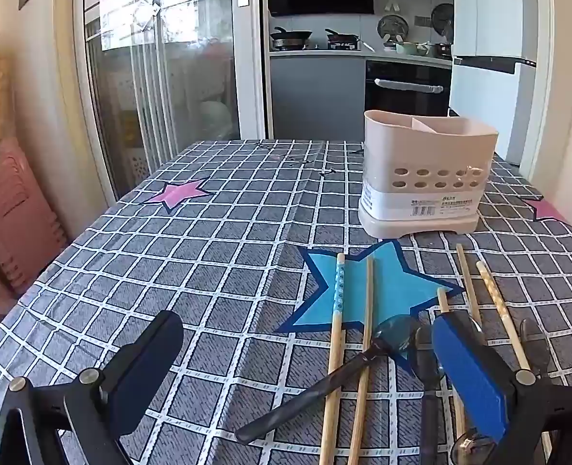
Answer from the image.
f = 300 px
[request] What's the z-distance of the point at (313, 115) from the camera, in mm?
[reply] 1997 mm
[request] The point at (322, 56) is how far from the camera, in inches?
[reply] 68.7 in
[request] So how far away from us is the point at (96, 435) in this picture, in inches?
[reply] 1.7 in
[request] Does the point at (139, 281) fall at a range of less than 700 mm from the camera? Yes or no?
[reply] yes
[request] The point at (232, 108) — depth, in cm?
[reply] 71.4 cm
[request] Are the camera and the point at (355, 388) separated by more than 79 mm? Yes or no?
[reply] yes
